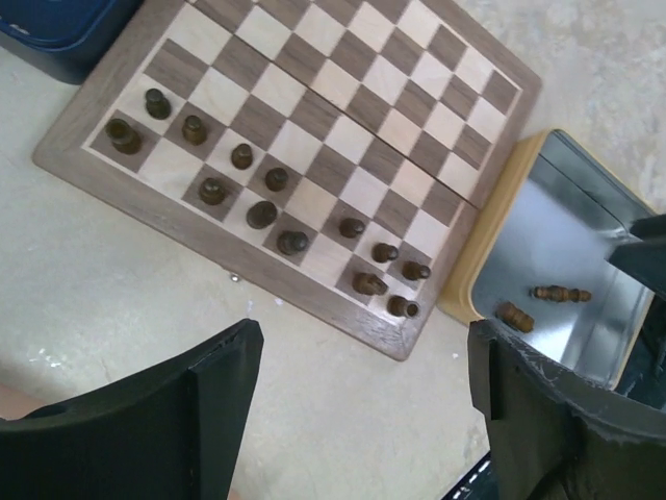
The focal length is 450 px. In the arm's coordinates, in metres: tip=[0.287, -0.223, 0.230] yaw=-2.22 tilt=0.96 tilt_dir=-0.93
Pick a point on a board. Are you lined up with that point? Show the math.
Board: pixel (373, 96)
Spot straight below the gripper: (280, 307)
Offset right in the picture ≈ 0.063 m
Offset up in the picture ≈ 0.165 m
Picture right, in the arm's axes = (cos(yaw), sin(yaw)) = (cos(-2.22), sin(-2.22)) = (-0.605, -0.797)
Picture up, in the arm's axes = (-sin(yaw), cos(yaw)) = (0.797, -0.605)
Move = offset right × picture right + offset up × picture up = 0.063 × (-0.605, -0.797) + 0.165 × (0.797, -0.605) = (0.093, -0.150) m
New position = tip + move = (0.287, -0.223) + (0.093, -0.150) = (0.380, -0.373) m
Distance to move = √(0.093² + (-0.150)²) = 0.176 m
Lined up (within 0.02 m)? 0.176 ≥ 0.02, so no
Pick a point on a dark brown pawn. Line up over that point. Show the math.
Dark brown pawn: pixel (125, 138)
Spot straight below the gripper: (280, 307)
Offset right in the picture ≈ -0.100 m
Offset up in the picture ≈ 0.102 m
Picture right, in the arm's axes = (cos(yaw), sin(yaw)) = (cos(-2.22), sin(-2.22)) = (-0.605, -0.797)
Picture up, in the arm's axes = (-sin(yaw), cos(yaw)) = (0.797, -0.605)
Move = offset right × picture right + offset up × picture up = -0.100 × (-0.605, -0.797) + 0.102 × (0.797, -0.605) = (0.142, 0.018) m
New position = tip + move = (0.287, -0.223) + (0.142, 0.018) = (0.429, -0.205) m
Distance to move = √(0.142² + 0.018²) = 0.143 m
Lined up before the move (within 0.02 m)? 0.143 ≥ 0.02, so no
